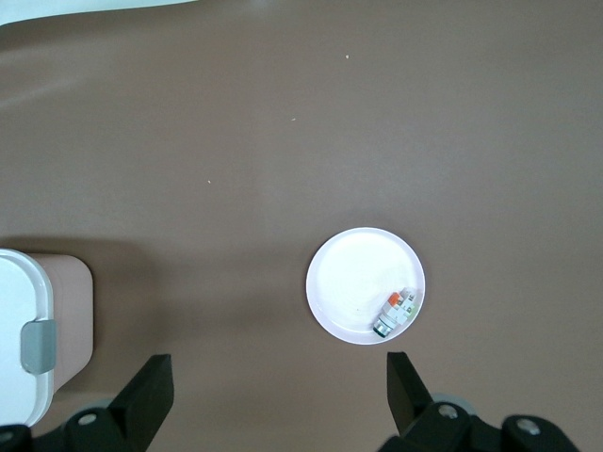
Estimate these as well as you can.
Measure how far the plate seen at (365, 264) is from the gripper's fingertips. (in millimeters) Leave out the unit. 433
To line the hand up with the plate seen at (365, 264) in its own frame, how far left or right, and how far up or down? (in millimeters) right: 113; down: 47
